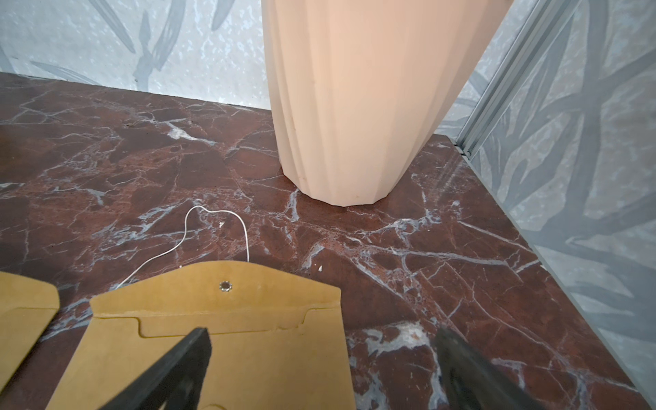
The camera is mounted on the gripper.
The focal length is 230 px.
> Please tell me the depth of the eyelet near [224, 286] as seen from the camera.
0.162 m
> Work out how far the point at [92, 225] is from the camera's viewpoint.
0.200 m
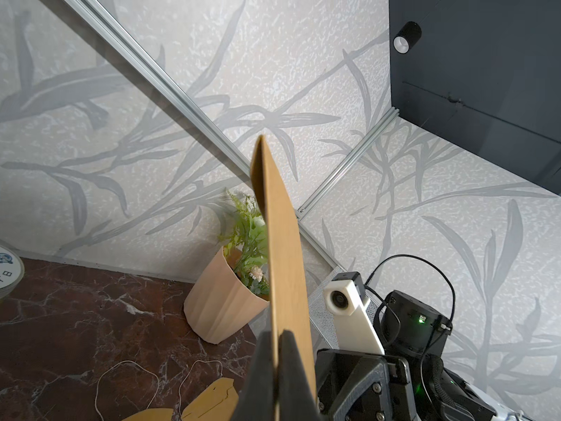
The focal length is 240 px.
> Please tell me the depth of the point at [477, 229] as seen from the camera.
0.734 m
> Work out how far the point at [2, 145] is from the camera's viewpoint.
0.345 m
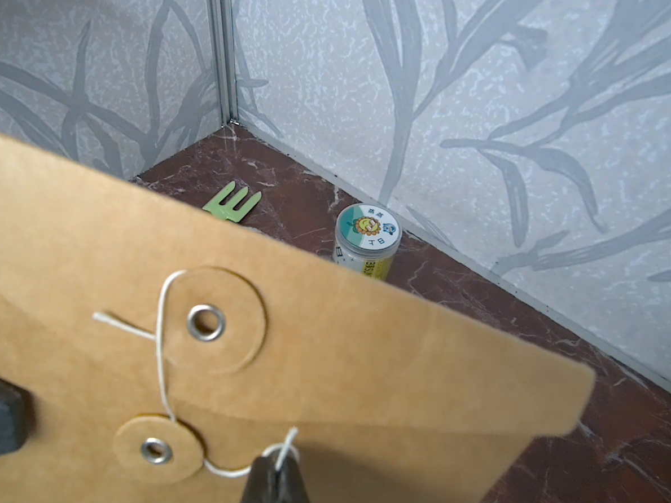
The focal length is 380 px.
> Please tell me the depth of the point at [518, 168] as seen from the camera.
0.535 m
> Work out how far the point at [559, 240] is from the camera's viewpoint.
0.552 m
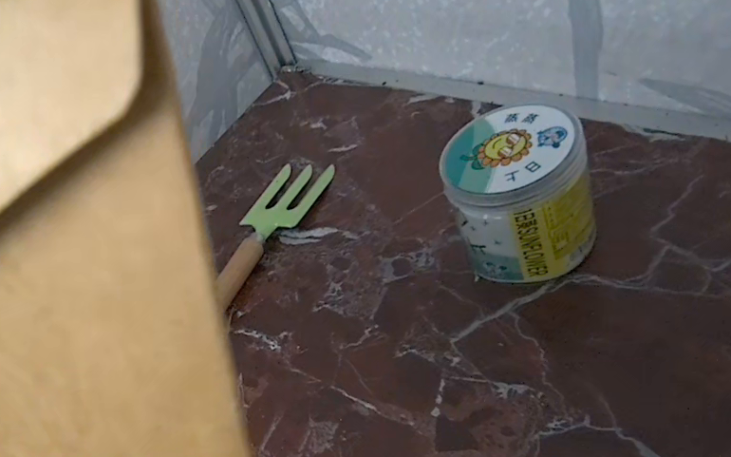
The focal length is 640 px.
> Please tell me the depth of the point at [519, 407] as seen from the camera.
0.448 m
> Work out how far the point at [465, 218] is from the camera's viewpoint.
0.489 m
